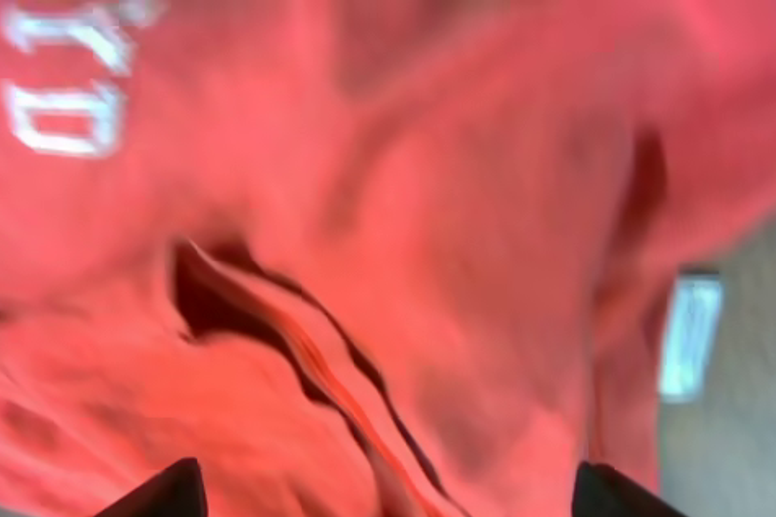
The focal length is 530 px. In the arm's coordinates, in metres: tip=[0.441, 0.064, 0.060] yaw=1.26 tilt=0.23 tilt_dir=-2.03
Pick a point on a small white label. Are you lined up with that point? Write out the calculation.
Small white label: pixel (696, 299)
Where the gripper would land: (437, 371)
Gap right in the picture ≈ 0.062 m
Gap up in the picture ≈ 0.015 m
Picture right, in the arm's axes = (cos(yaw), sin(yaw)) = (cos(1.26), sin(1.26)) = (0.306, 0.952)
Picture up, in the arm's axes = (-sin(yaw), cos(yaw)) = (-0.952, 0.306)
Move = gap right × picture right + gap up × picture up = 0.062 × (0.306, 0.952) + 0.015 × (-0.952, 0.306) = (0.005, 0.064) m
New position = tip + move = (0.441, 0.064) + (0.005, 0.064) = (0.446, 0.128) m
Length of the move = √(0.005² + 0.064²) = 0.064 m
Lined up (within 0.02 m)? 0.064 ≥ 0.02, so no
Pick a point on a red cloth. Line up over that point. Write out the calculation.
Red cloth: pixel (320, 292)
Where the gripper would land: (437, 371)
Gap right in the picture ≈ -0.032 m
Gap up in the picture ≈ 0.016 m
Picture right, in the arm's axes = (cos(yaw), sin(yaw)) = (cos(1.26), sin(1.26)) = (0.306, 0.952)
Picture up, in the arm's axes = (-sin(yaw), cos(yaw)) = (-0.952, 0.306)
Move = gap right × picture right + gap up × picture up = -0.032 × (0.306, 0.952) + 0.016 × (-0.952, 0.306) = (-0.025, -0.026) m
New position = tip + move = (0.441, 0.064) + (-0.025, -0.026) = (0.416, 0.038) m
Length of the move = √((-0.025)² + (-0.026)²) = 0.036 m
Lined up before moving (within 0.02 m)? 0.036 ≥ 0.02, so no
